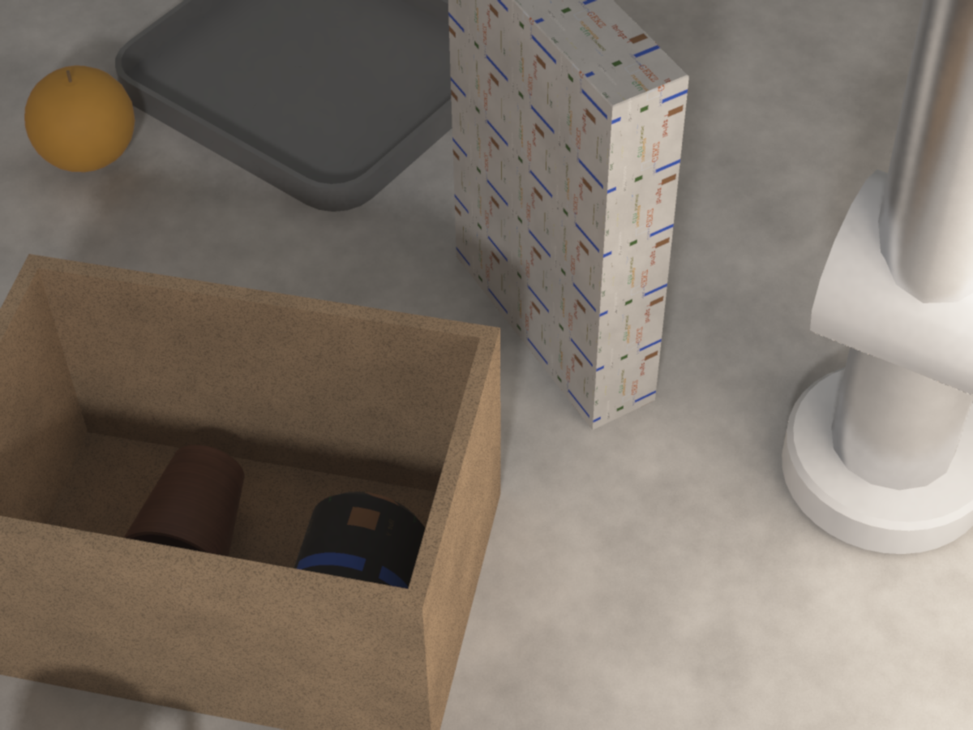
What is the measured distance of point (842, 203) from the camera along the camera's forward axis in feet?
4.445

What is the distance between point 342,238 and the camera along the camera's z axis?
4.384 feet

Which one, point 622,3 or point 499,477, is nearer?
point 499,477

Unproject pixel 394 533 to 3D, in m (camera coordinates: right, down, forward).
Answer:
(-0.056, 0.103, 1.076)

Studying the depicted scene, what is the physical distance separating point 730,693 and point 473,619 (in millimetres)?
168

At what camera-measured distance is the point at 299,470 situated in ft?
3.915

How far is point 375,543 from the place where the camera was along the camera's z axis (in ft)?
3.497

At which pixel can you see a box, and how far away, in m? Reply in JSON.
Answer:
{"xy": [568, 186], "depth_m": 1.085}

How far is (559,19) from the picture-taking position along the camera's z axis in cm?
103.6

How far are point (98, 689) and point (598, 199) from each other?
0.430 m

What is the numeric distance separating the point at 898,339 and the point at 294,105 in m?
0.600

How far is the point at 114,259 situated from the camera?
4.345ft

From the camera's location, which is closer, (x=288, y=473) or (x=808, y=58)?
(x=288, y=473)

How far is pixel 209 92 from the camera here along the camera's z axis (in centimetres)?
143.9

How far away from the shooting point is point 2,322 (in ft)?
3.475

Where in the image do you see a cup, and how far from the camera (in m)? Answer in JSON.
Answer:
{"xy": [193, 502], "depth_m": 1.100}

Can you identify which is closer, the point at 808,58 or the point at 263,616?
the point at 263,616

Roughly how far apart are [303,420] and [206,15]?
498 mm

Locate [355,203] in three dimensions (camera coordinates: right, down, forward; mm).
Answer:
(-101, -125, 1353)
